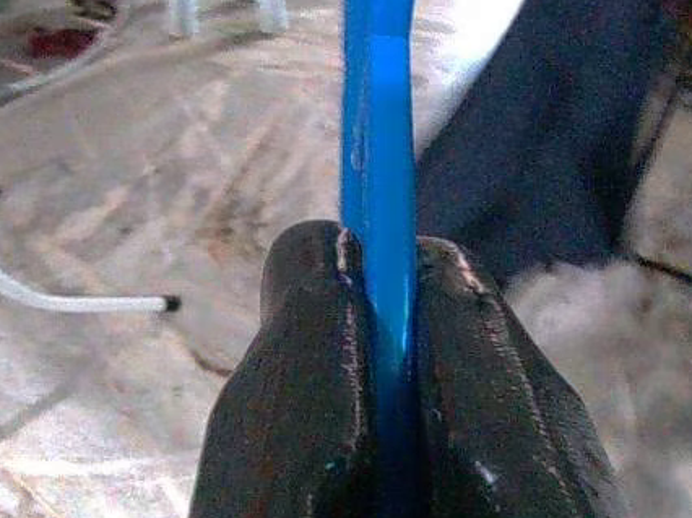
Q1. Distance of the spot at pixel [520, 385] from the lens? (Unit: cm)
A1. Approximately 6.6cm.

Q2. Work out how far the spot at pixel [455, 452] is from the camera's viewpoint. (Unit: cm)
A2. That's 6.0cm.

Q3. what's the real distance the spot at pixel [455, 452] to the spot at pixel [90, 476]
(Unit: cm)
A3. Just about 90.5cm.

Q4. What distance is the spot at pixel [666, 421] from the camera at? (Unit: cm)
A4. Maybe 99.2cm.

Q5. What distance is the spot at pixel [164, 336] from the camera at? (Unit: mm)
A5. It's 1021mm away.

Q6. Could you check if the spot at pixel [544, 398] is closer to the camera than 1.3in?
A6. no

